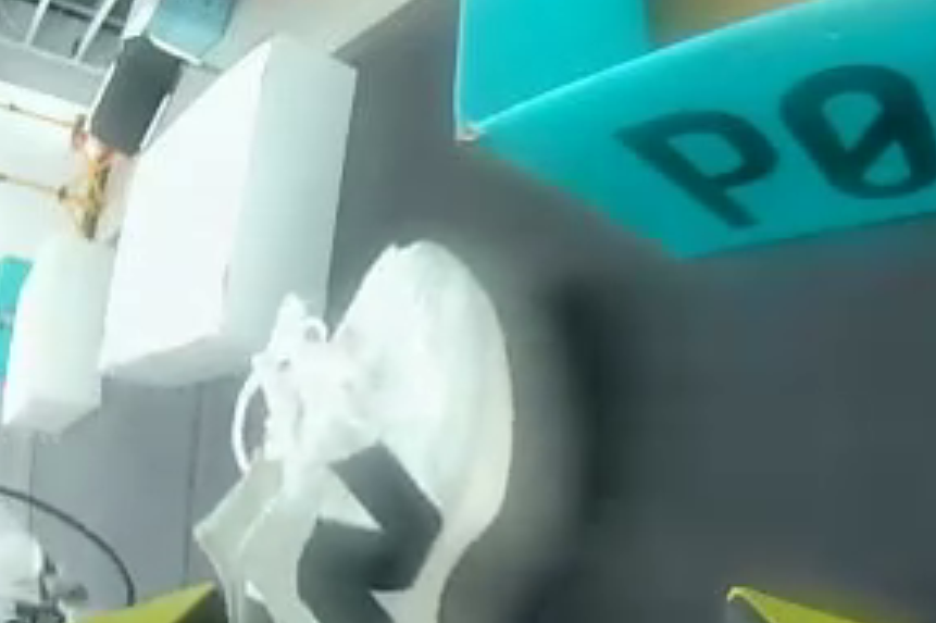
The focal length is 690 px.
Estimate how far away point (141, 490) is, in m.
0.862
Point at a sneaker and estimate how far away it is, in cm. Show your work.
Pixel: (379, 464)
Endpoints: (244, 478), (463, 552)
Apparent size = √((463 − 244)² + (552 − 478)²) = 231 px
Actual size ≈ 11.1 cm
Distance = focal length × actual size / apparent size = 690 × 11.1 / 231 = 33.2 cm
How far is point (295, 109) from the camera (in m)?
0.573
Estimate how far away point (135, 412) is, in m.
0.926
